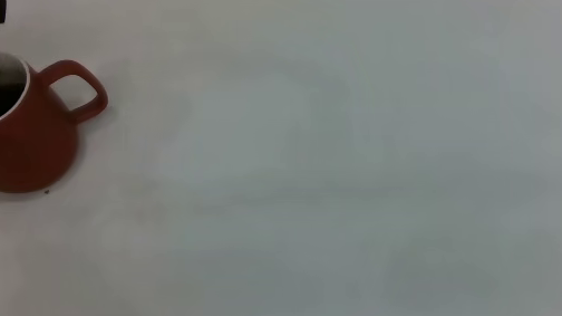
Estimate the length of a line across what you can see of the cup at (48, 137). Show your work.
Actual size ≈ 9.9 cm
Edges: (48, 66), (48, 187)
Size in pixels = 187 − 66 = 121 px
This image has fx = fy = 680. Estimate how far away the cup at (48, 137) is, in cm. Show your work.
Distance = focal length × actual size / size in pixels = 680 × 9.9 / 121 = 55.6 cm
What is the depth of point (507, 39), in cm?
63.8
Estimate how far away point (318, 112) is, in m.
0.605
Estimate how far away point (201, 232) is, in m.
0.549
